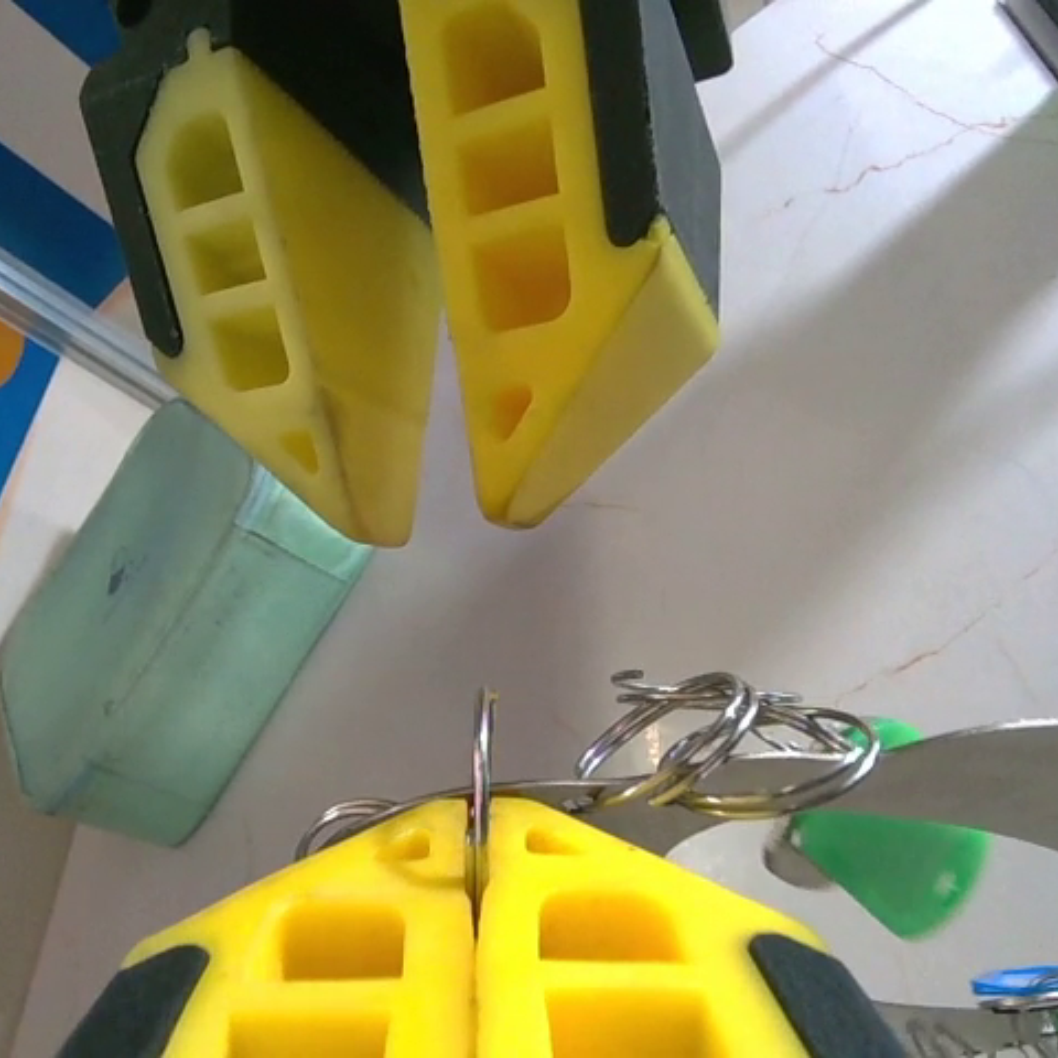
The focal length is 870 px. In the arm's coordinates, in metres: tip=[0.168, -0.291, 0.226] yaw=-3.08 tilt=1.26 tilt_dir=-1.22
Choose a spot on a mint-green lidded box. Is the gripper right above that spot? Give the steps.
Mint-green lidded box: pixel (159, 640)
Spot straight below the gripper: below the picture
Offset right in the picture ≈ -0.338 m
Offset up in the picture ≈ 0.227 m
Picture right, in the arm's axes = (cos(yaw), sin(yaw)) = (cos(-3.08), sin(-3.08)) = (-0.998, -0.062)
Picture up, in the arm's axes = (-sin(yaw), cos(yaw)) = (0.062, -0.998)
Move = offset right * picture right + offset up * picture up = -0.338 * (-0.998, -0.062) + 0.227 * (0.062, -0.998) = (0.351, -0.206) m
New position = tip + move = (0.168, -0.291) + (0.351, -0.206) = (0.519, -0.497) m
Length of the move = sqrt(0.351^2 + (-0.206)^2) = 0.407 m
Lined up (within 0.02 m)? 0.407 >= 0.02, so no
